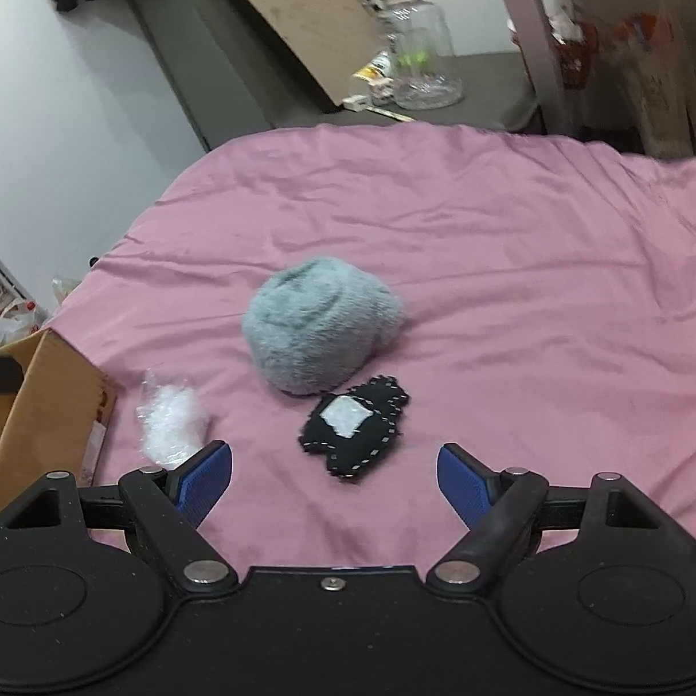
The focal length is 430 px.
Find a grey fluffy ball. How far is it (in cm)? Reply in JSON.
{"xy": [321, 315], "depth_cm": 24.4}
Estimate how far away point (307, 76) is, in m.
0.677
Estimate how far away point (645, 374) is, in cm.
21.9
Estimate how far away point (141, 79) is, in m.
1.274
